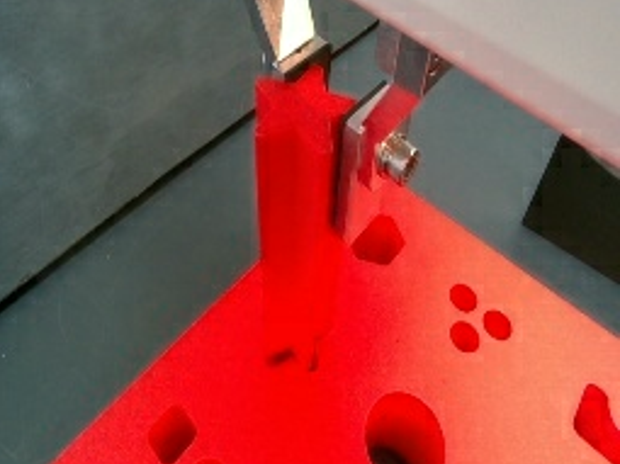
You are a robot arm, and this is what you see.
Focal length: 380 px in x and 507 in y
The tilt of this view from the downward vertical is 47 deg.
